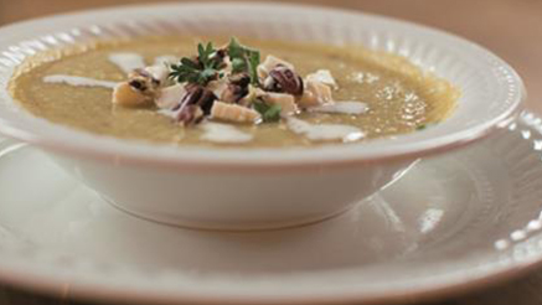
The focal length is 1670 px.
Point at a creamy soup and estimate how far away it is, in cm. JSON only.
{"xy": [228, 101], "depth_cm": 61.1}
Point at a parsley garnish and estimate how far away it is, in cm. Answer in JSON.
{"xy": [197, 67], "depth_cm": 63.8}
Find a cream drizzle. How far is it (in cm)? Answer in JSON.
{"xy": [78, 81], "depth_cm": 65.0}
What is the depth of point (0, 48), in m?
0.648
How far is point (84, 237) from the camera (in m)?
0.574
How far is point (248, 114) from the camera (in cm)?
59.6
